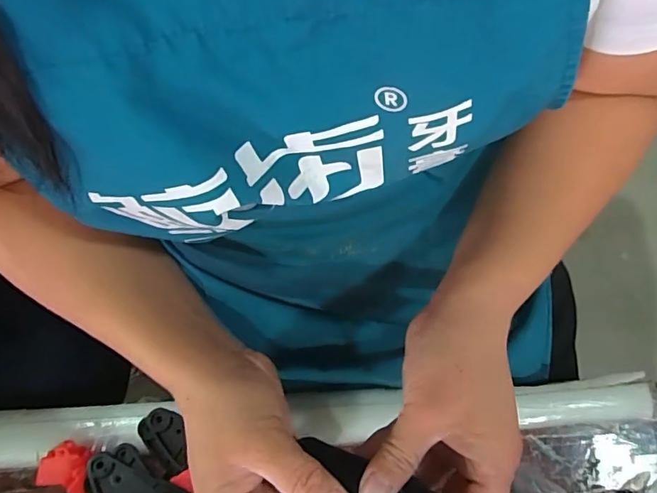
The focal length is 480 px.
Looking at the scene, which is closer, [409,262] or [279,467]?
[279,467]

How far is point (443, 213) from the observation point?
1.142ft

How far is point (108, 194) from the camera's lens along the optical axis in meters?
0.210

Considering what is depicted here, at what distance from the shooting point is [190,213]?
20.9 cm

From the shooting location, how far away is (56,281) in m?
0.301

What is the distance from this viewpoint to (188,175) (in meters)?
0.193

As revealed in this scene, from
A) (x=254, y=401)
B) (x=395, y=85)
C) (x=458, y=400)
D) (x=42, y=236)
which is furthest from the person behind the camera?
(x=42, y=236)

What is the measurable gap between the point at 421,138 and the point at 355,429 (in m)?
0.272

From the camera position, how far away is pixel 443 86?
192mm

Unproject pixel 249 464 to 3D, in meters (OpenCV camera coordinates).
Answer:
(-0.038, 0.106, 0.232)

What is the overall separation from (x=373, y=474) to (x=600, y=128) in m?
0.244

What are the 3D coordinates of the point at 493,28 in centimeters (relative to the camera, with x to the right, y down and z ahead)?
(6.0, -7.8, 17.2)

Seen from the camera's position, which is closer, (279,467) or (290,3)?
(290,3)

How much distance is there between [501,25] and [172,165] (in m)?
0.133

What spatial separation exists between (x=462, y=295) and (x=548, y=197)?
8.5cm

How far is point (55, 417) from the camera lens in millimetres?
430

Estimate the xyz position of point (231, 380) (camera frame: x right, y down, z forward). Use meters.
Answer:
(-0.051, 0.072, 0.257)

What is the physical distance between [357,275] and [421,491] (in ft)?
0.574

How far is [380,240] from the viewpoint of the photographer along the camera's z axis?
1.103 feet

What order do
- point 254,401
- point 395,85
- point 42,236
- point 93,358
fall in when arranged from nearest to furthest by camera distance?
1. point 395,85
2. point 254,401
3. point 42,236
4. point 93,358

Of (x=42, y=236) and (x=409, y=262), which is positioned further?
(x=409, y=262)

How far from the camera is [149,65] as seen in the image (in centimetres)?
17.2

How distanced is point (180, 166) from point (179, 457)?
261 millimetres
